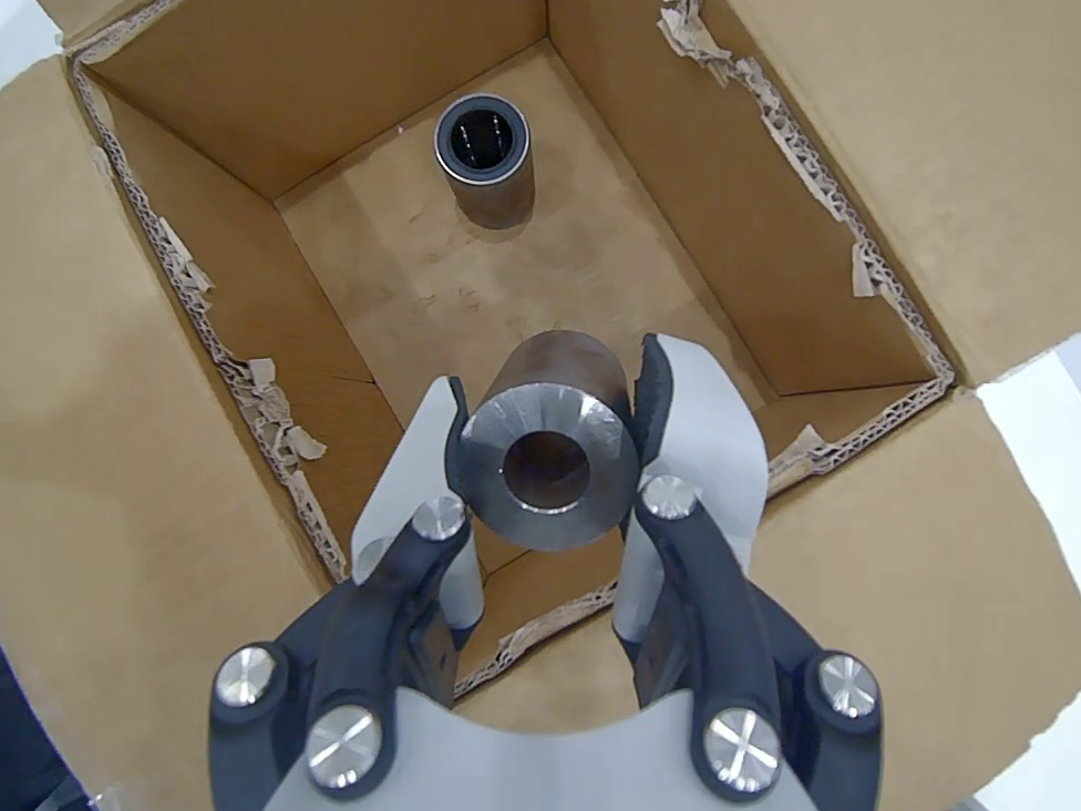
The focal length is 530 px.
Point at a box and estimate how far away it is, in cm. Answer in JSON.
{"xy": [851, 63], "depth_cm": 18.0}
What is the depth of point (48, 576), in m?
0.180
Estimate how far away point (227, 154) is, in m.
0.292
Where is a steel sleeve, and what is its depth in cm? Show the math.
Location: (552, 466)
Endpoints: (461, 440), (632, 440)
Apparent span = 632 − 461 = 171 px
Real span ≈ 3.2 cm
Distance from the camera = focal length × real span ÷ apparent span = 530 × 3.2 ÷ 171 = 9.9 cm
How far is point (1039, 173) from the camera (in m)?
0.167
